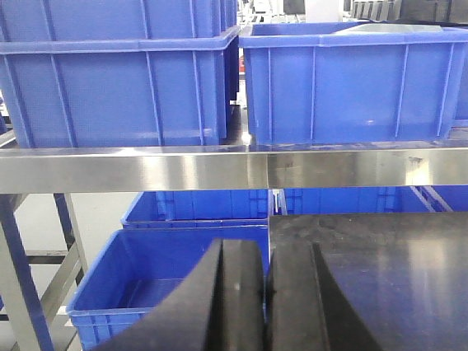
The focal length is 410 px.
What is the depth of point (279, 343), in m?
0.079
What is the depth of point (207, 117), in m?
0.628
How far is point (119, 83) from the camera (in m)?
0.609
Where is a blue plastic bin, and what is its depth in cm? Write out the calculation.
Location: (323, 86)
Opposite edges: (246, 85), (460, 80)
Apparent size = sqrt((460 - 246)**2 + (85 - 80)**2) = 214 px
Physical size ~ 32.1 cm
Depth = focal length * physical size / apparent size = 410 * 32.1 / 214 = 61.5 cm
